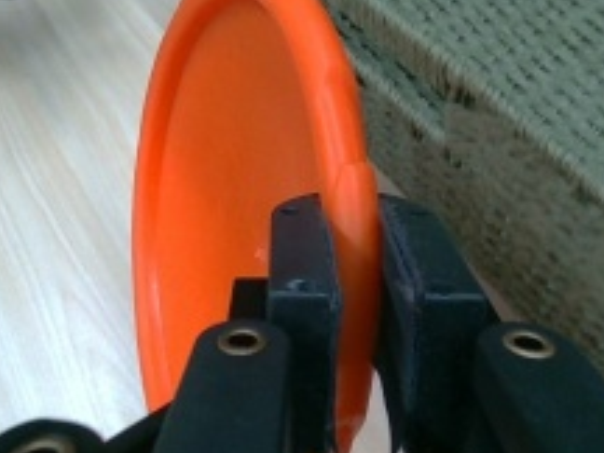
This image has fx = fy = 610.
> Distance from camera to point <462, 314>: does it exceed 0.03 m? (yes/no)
yes
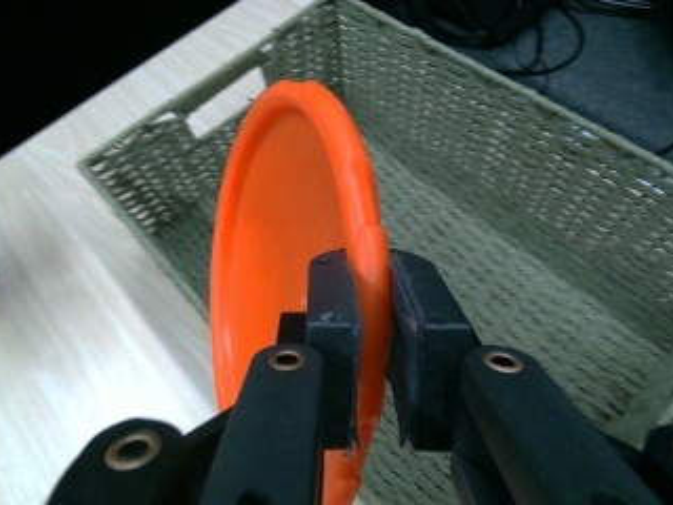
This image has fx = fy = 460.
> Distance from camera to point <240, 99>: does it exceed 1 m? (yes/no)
no
